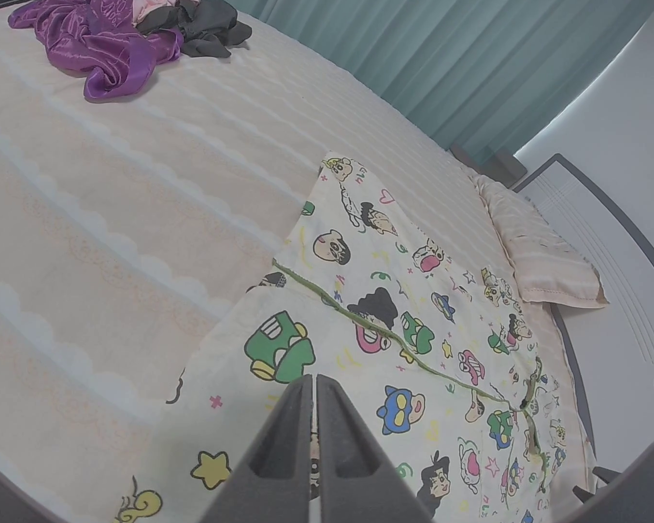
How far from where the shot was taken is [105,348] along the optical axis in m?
0.103

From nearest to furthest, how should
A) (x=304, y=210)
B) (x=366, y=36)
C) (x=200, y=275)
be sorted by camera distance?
(x=200, y=275) < (x=304, y=210) < (x=366, y=36)

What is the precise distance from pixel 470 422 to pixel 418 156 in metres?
0.684

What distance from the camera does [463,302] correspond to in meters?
0.312

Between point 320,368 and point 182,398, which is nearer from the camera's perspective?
point 182,398

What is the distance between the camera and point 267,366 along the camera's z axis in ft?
0.489

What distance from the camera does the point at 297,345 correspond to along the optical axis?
167 mm

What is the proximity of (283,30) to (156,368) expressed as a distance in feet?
5.433

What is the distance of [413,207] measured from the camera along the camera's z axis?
42.6 cm

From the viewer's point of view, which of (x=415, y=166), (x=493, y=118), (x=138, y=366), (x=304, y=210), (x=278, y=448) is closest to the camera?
(x=278, y=448)

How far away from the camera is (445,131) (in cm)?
137.0

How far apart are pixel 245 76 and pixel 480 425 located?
2.076 ft

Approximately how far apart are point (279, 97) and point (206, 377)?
449 mm

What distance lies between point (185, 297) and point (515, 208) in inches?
42.60

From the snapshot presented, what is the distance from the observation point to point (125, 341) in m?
0.112

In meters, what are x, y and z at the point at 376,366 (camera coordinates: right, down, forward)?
(0.040, 0.086, 0.194)

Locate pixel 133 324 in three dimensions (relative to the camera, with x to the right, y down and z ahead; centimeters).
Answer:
(-11.2, 3.8, 11.9)

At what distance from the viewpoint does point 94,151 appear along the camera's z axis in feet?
0.489

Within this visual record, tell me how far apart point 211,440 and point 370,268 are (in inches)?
7.78

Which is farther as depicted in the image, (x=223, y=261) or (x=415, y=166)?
(x=415, y=166)

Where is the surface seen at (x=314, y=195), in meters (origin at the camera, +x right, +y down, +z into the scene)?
(-0.014, -0.073, 0.270)

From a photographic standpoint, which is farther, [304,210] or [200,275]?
[304,210]

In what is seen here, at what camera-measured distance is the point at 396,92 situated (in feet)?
4.081
